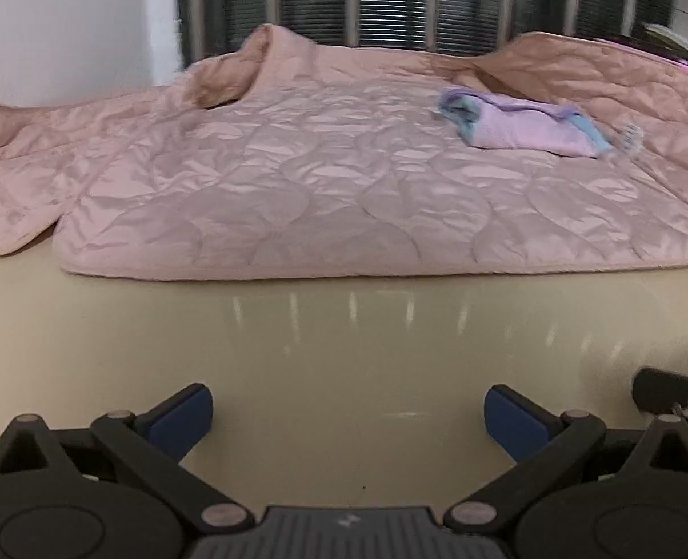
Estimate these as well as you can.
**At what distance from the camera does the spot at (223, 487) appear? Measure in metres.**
0.13 m

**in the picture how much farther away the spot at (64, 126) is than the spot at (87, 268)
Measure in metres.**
0.20 m

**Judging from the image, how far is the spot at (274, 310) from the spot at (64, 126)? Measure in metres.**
0.44 m

